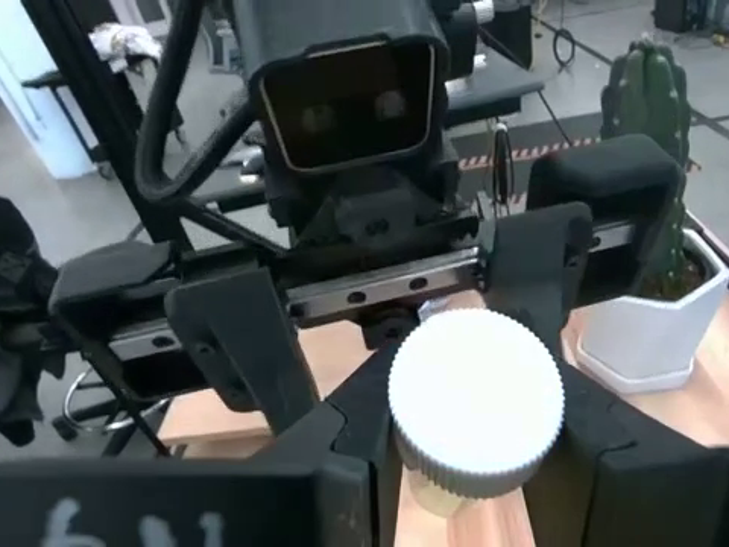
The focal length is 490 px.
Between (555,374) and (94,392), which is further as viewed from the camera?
(94,392)

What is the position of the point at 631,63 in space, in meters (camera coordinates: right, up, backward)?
(0.204, 0.161, -0.356)

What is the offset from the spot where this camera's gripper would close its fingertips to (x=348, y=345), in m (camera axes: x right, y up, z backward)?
(-0.038, -0.073, -0.517)

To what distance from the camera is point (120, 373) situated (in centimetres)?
15.4

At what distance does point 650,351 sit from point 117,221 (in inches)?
132.70

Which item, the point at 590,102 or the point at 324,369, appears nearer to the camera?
the point at 324,369

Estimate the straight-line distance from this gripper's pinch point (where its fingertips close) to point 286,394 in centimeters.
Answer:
5.0

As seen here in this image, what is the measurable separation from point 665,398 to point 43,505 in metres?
0.589

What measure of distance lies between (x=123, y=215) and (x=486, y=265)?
3.562m

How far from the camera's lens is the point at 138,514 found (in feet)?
0.121

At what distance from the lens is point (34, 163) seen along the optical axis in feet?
15.276

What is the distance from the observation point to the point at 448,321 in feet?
0.247

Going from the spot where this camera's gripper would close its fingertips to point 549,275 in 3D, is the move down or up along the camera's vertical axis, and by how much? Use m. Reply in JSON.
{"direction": "up", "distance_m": 0.019}

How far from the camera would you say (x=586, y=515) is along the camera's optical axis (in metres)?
0.062

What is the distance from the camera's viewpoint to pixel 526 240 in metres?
0.131

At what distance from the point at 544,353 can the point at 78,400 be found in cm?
213.5

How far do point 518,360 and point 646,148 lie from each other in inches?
4.25

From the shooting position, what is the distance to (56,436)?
1.831 metres

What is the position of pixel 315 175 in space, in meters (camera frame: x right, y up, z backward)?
(-0.014, 0.028, -0.143)

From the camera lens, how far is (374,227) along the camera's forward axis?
149 mm

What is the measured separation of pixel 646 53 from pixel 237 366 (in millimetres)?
378

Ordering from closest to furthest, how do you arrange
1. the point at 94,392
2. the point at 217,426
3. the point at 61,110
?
the point at 217,426
the point at 94,392
the point at 61,110

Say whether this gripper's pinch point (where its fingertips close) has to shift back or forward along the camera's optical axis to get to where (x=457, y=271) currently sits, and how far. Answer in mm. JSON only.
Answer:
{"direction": "forward", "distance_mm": 42}

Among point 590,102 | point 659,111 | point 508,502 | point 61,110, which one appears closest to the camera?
point 659,111

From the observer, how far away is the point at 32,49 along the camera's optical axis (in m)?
3.766

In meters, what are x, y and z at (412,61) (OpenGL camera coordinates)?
(0.012, 0.051, -0.117)

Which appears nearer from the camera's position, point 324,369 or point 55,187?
point 324,369
